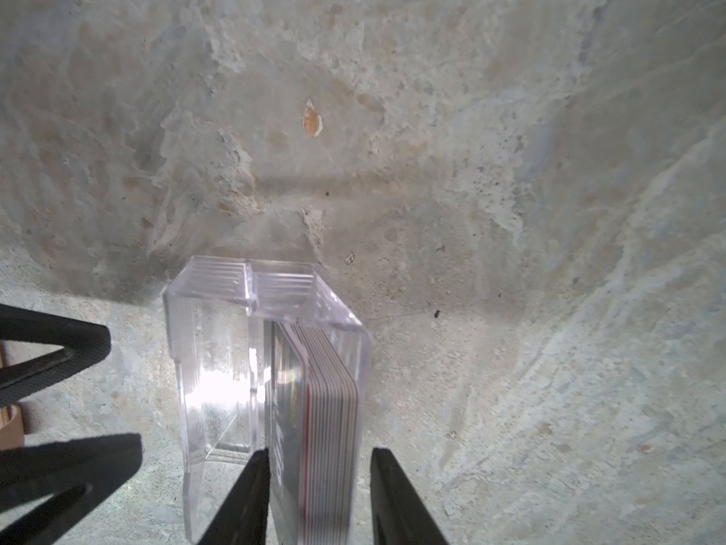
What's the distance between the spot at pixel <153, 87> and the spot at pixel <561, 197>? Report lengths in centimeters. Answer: Approximately 17.1 cm.
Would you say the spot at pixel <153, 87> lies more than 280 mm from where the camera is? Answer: No
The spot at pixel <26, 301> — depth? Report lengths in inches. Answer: The spot at pixel <26, 301> sits about 5.4 in away.
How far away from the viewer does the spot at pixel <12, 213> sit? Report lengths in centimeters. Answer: Approximately 12.9 cm.
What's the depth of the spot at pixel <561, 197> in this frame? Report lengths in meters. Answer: It's roughly 0.134 m from the lens.
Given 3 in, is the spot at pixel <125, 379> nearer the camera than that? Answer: No
